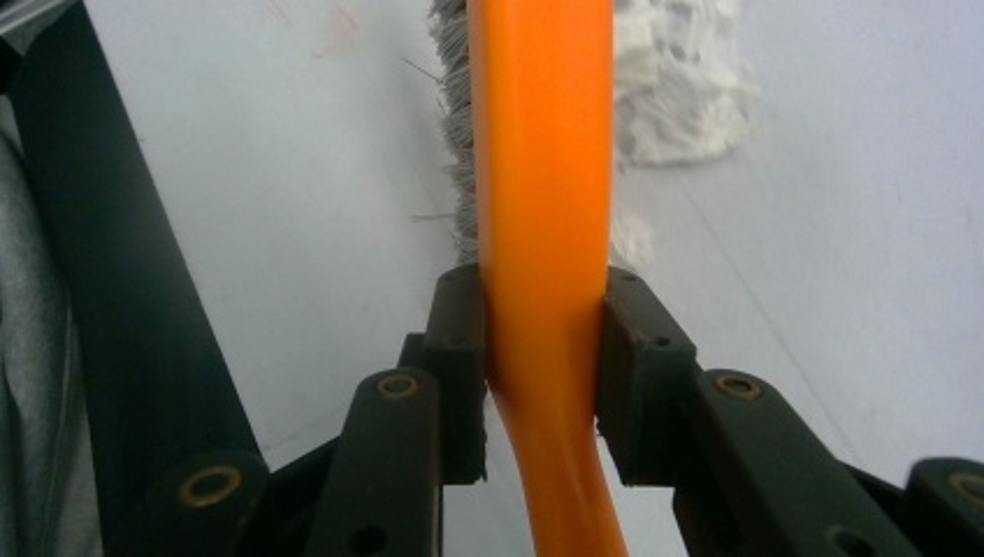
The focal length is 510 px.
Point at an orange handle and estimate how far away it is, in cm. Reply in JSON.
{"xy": [541, 40], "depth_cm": 7.9}
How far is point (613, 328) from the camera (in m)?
0.08
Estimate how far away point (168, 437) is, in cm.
28.6
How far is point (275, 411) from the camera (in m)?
0.20
